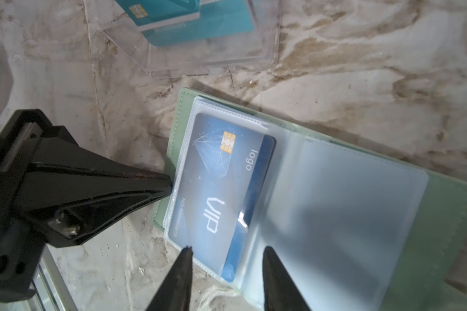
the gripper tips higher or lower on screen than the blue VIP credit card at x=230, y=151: lower
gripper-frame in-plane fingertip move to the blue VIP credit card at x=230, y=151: right 4 mm / up 25 mm
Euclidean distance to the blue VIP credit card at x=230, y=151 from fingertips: 54 mm
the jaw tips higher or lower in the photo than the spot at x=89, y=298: higher
